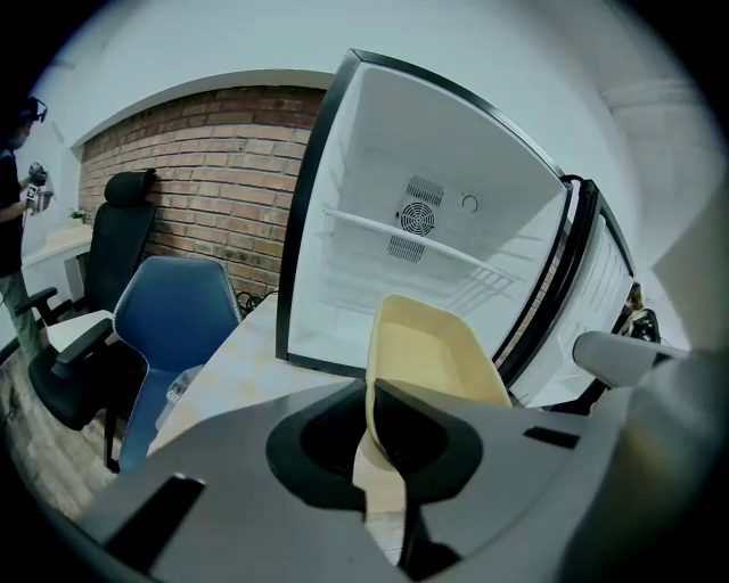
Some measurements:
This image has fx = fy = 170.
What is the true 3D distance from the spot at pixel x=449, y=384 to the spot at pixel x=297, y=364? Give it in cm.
~24.7 cm
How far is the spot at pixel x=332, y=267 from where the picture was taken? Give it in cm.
~41.7 cm
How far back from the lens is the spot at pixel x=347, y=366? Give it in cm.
~28.1 cm
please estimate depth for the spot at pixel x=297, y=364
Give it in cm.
~28.3 cm
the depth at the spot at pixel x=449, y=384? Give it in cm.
~15.2 cm
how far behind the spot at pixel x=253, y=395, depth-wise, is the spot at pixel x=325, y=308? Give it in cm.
~21.1 cm
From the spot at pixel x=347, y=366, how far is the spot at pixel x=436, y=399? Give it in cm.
~22.7 cm
